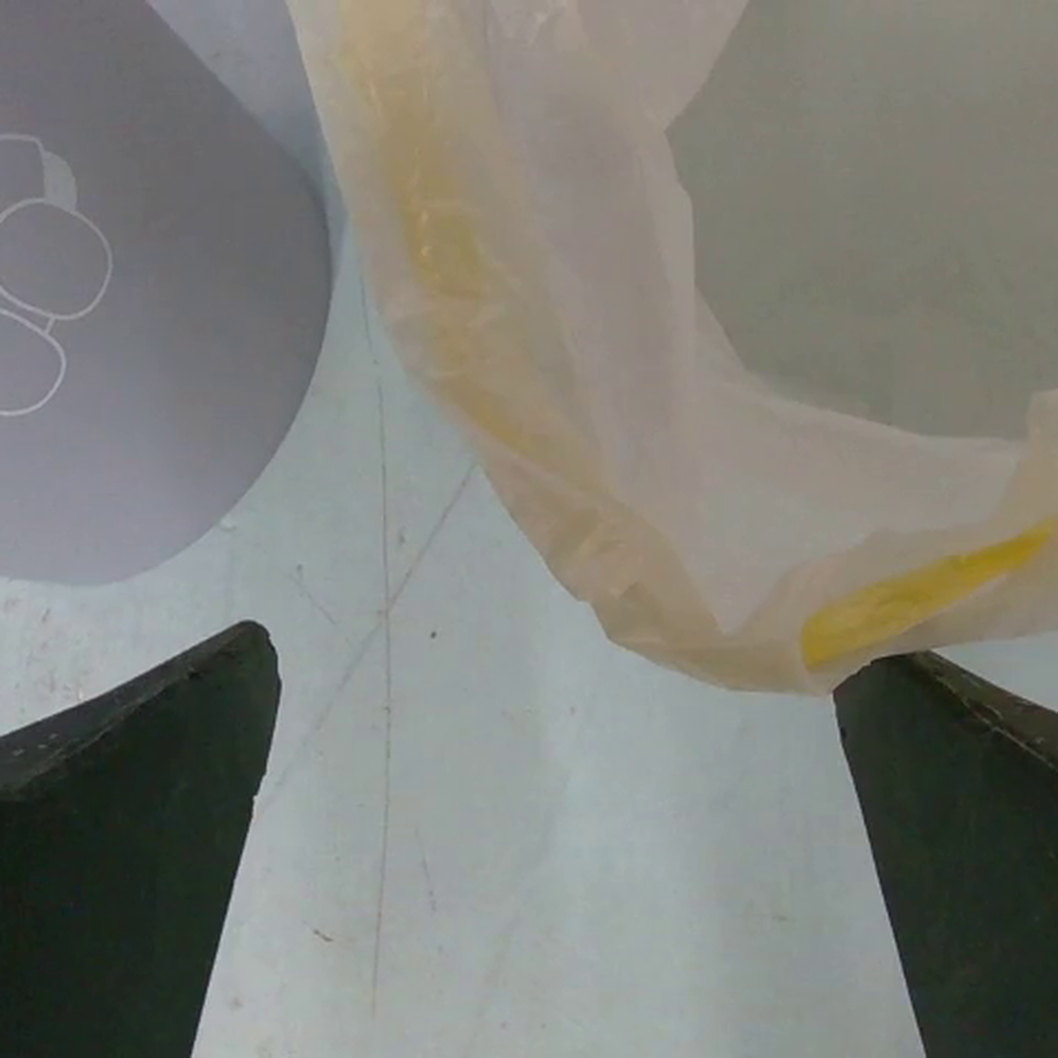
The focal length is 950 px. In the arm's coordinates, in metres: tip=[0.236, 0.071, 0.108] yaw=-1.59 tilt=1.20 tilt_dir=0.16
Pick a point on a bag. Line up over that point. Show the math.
Bag: pixel (977, 263)
Spot straight below the gripper: (723, 696)
Error right in the image ≈ 0.071 m
Error up in the image ≈ 0.105 m
Image right, in the arm's axes = (cos(yaw), sin(yaw)) = (cos(-1.59), sin(-1.59)) = (-0.019, -1.000)
Image up, in the arm's axes = (-sin(yaw), cos(yaw)) = (1.000, -0.019)
Move = error right × image right + error up × image up = 0.071 × (-0.019, -1.000) + 0.105 × (1.000, -0.019) = (0.104, -0.073) m
Goal = tip + move = (0.236, 0.071) + (0.104, -0.073) = (0.340, -0.002) m
Length of the move = √(0.104² + (-0.073)²) = 0.127 m
Lined up already (within 0.02 m)? 0.127 ≥ 0.02, so no
